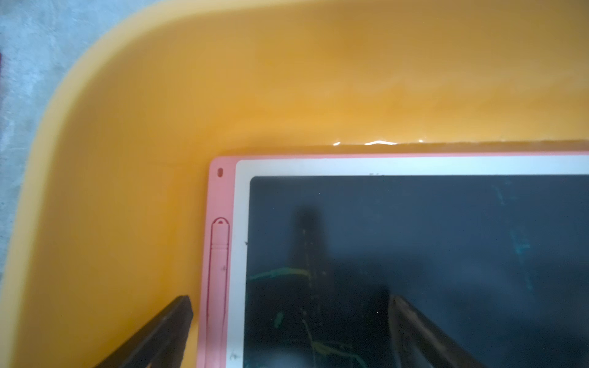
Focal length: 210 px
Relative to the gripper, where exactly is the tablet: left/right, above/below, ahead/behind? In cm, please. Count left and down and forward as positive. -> -8.5, -2.3, +1.9
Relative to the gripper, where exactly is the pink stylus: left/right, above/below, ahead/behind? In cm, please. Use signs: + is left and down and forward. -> +3.8, -1.8, +2.7
